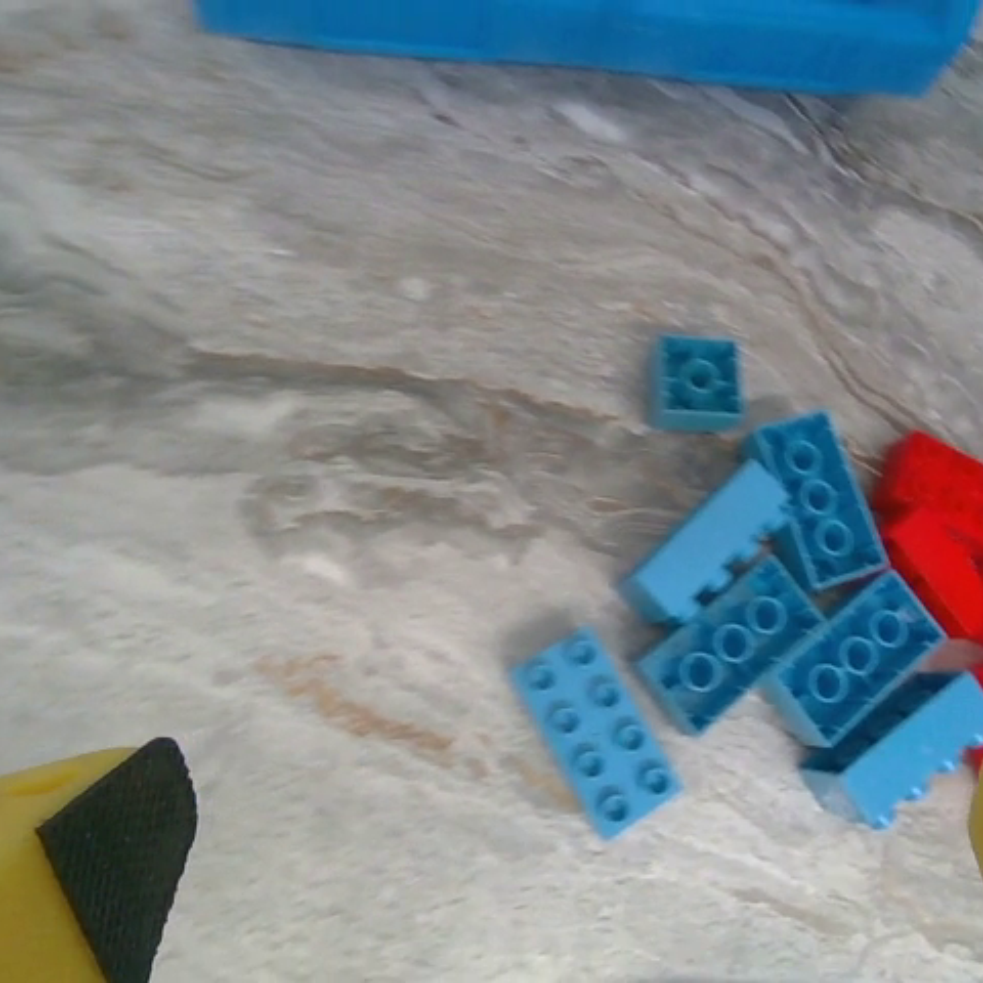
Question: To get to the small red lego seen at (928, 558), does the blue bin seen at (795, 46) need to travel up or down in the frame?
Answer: down

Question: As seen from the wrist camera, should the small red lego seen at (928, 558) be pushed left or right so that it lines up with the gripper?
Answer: left

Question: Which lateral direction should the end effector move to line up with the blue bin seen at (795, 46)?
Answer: right

